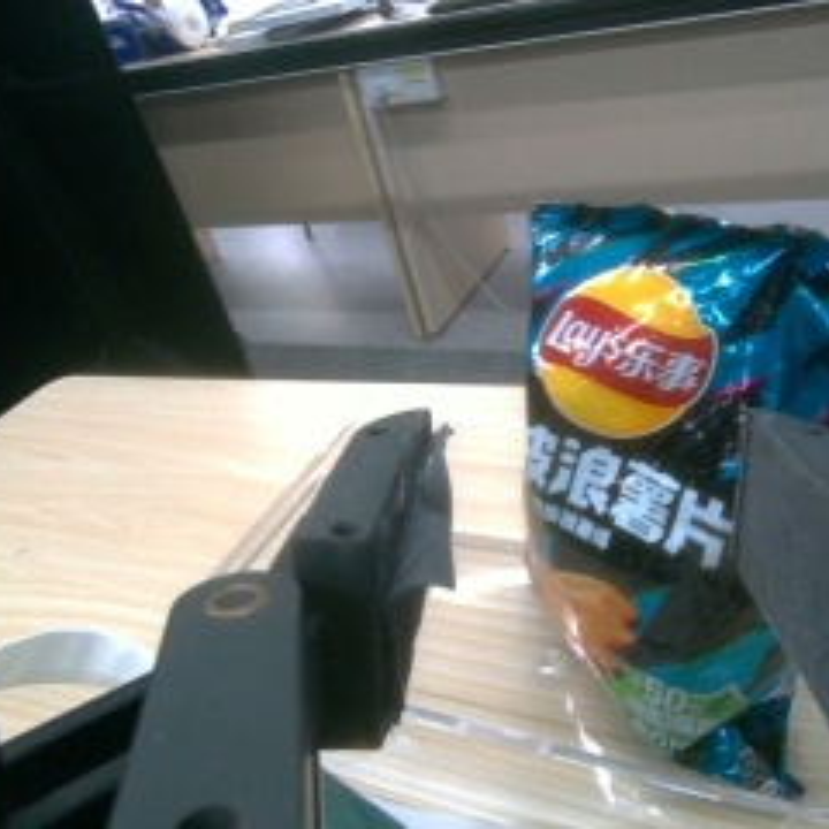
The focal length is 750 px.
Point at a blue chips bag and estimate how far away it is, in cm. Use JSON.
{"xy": [675, 502], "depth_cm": 23.6}
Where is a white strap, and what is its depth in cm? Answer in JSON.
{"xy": [46, 664], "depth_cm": 28.5}
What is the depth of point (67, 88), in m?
1.268
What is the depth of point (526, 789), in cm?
30.3
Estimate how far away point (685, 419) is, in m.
0.237
